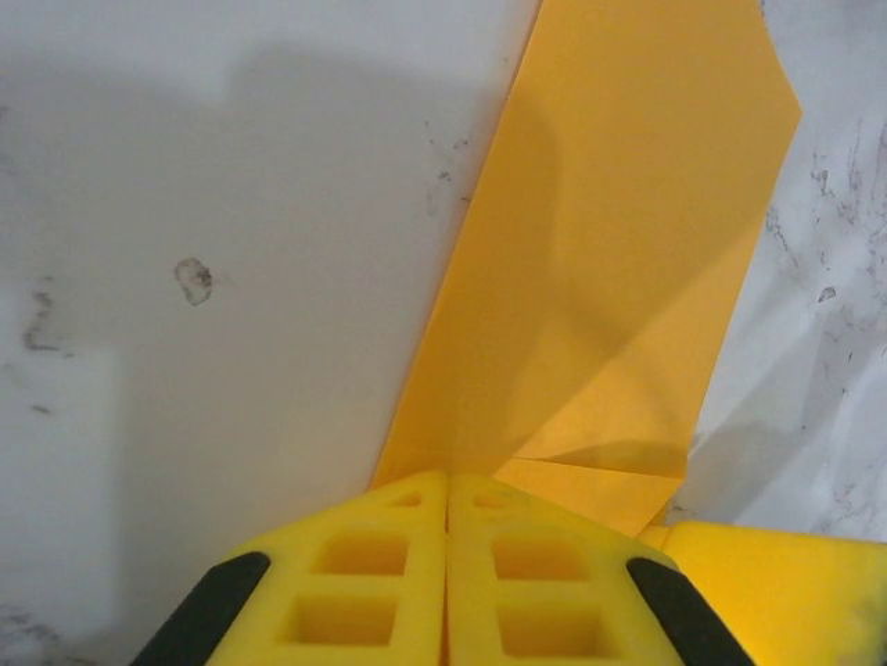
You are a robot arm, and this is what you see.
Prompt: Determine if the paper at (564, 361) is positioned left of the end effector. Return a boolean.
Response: False

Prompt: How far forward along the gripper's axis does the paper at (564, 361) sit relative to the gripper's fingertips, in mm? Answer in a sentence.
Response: The approach-axis offset between the TCP and the paper at (564, 361) is 22 mm.

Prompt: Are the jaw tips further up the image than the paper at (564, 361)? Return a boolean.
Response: False.

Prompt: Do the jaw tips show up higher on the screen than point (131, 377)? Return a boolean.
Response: False.

